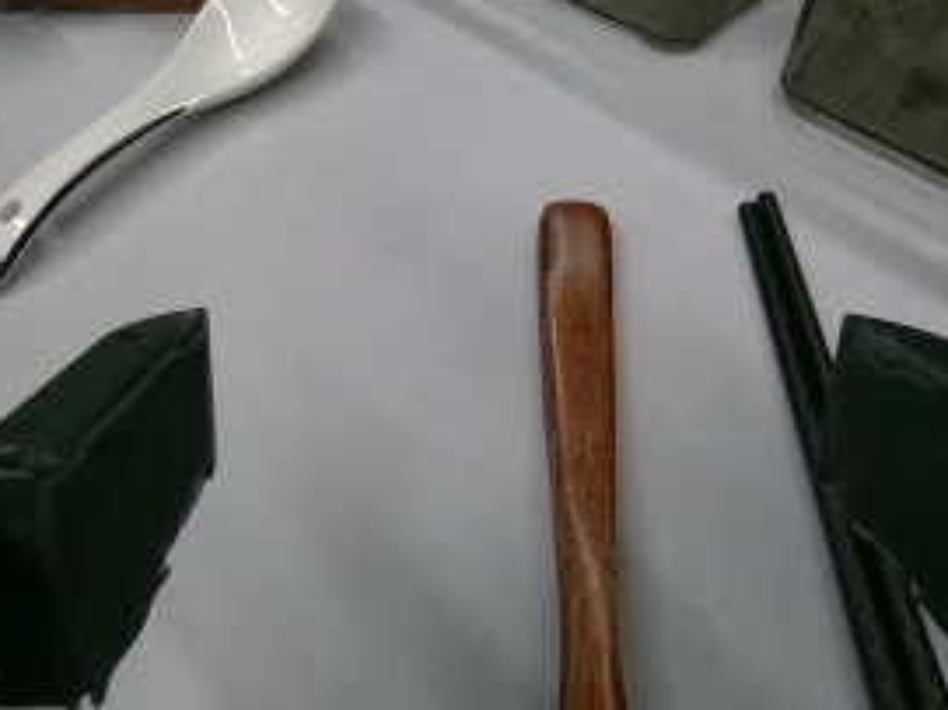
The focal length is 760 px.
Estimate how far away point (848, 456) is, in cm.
8.6
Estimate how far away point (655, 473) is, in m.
0.136
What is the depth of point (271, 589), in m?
0.129
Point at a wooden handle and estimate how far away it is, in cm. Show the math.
Pixel: (582, 396)
Edges: (550, 455), (613, 454)
Size in the image = sqrt((613 - 550)**2 + (455 - 454)**2) = 63 px
Real size ~ 1.1 cm
Distance from the camera = focal length * real size / size in the image = 760 * 1.1 / 63 = 13.3 cm
